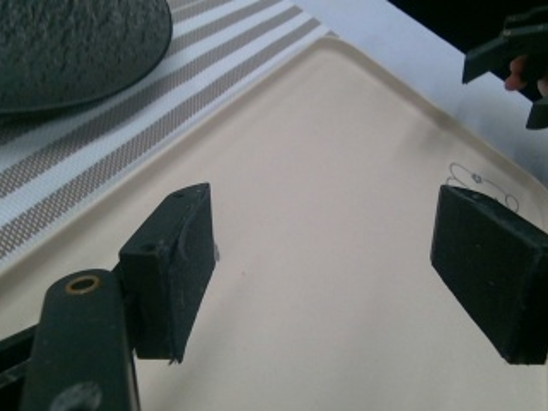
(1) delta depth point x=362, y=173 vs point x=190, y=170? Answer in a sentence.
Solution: The offset in depth of point x=362, y=173 relative to point x=190, y=170 is 2.2 in.
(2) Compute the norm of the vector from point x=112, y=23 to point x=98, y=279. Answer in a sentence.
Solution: The direct distance between point x=112, y=23 and point x=98, y=279 works out to 8.7 in.
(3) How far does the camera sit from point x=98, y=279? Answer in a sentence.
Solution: The distance from the camera to point x=98, y=279 is 2.8 in.
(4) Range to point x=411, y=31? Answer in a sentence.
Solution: Point x=411, y=31 appears at a camera distance of 17.9 in.
